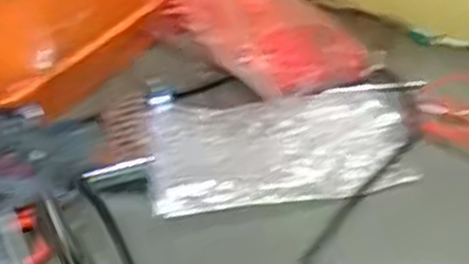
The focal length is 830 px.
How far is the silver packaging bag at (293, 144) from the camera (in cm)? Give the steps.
Opposite edges: (148, 166), (407, 140)
Physical size ~ 17.2 cm
Size in pixels = sqrt((407 - 148)**2 + (166 - 140)**2) = 260 px
Distance = focal length * physical size / size in pixels = 830 * 17.2 / 260 = 54.9 cm
